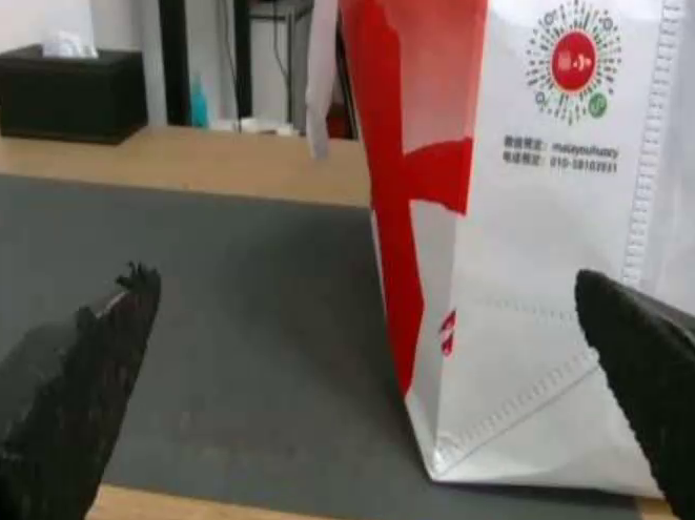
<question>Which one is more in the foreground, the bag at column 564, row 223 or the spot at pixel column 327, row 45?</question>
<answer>the bag at column 564, row 223</answer>
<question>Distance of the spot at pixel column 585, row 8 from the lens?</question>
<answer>25.3 cm</answer>
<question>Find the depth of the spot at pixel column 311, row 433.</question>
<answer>35.2 cm</answer>
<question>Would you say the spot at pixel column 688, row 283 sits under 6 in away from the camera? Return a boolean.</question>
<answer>false</answer>
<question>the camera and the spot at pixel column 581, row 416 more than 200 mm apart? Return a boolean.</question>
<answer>true</answer>
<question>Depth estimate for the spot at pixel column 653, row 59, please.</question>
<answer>25.5 cm</answer>
